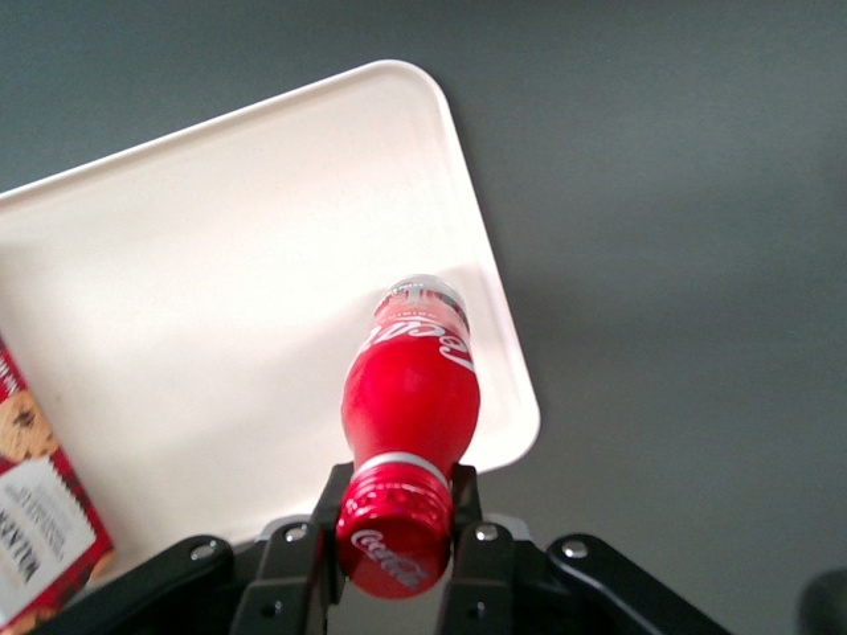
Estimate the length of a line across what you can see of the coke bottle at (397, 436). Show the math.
True size: about 4.0 cm
Edges: (343, 425), (465, 451)
Apparent size = sqrt((465 - 343)^2 + (451 - 425)^2) = 125 px
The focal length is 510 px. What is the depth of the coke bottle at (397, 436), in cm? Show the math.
Depth = focal length * true size / apparent size = 510 * 4.0 / 125 = 16.3 cm
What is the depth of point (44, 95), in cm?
29.3
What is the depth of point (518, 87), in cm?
29.7
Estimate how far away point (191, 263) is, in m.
0.313
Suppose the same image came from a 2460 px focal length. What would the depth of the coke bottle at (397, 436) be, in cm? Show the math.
Depth = focal length * true size / apparent size = 2460 * 4.0 / 125 = 78.7 cm
